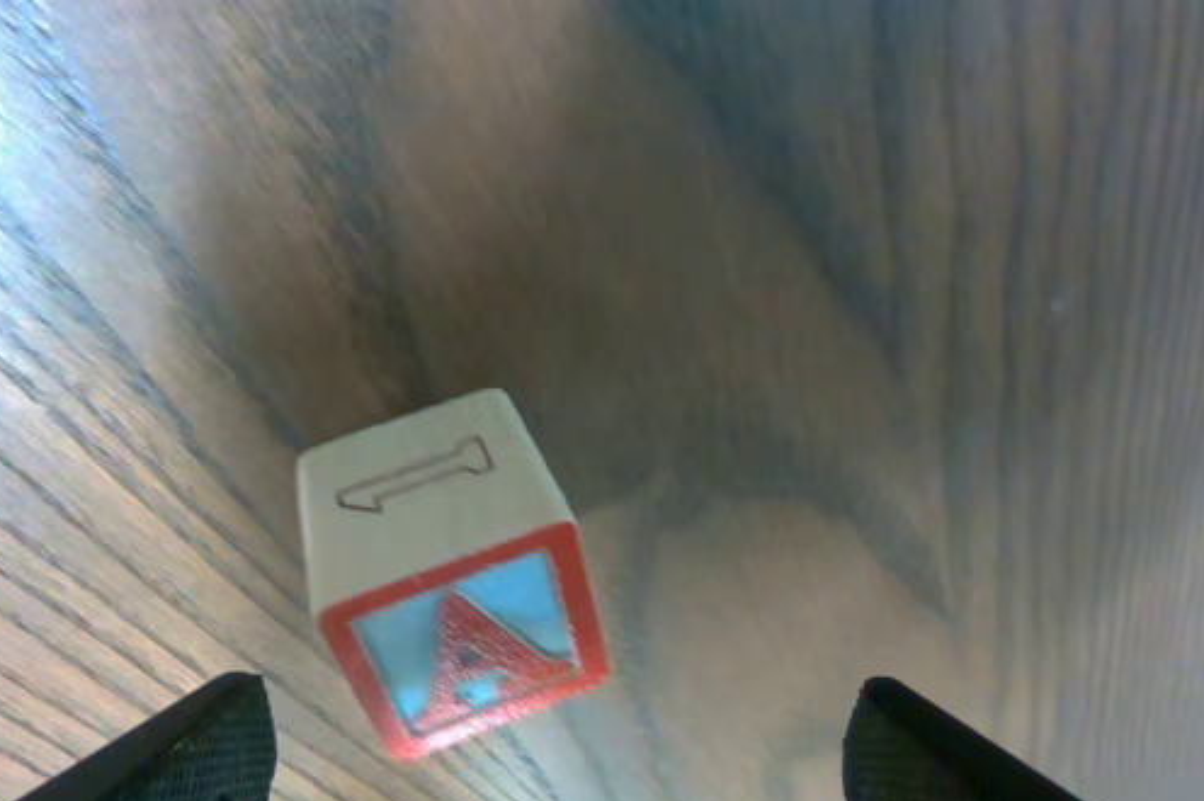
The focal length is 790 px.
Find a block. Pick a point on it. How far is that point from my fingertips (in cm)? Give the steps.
Where the fingertips would meet: at (544, 716), depth ≈ 9.5 cm
Block: at (452, 598), depth ≈ 8.4 cm
Ahead = object depth - fingertip depth = 8.4 - 9.5 = -1.1 cm
Right of the fingertips ≈ -1.0 cm
Down from the fingertips ≈ -1.7 cm
Distance = √(ahead² + right² + down²) = √((-1.1)² + (-1.0)² + (-1.7)²) = 2.3 cm
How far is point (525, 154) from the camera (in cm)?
9.2
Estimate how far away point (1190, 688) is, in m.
0.25
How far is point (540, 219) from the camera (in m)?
0.10
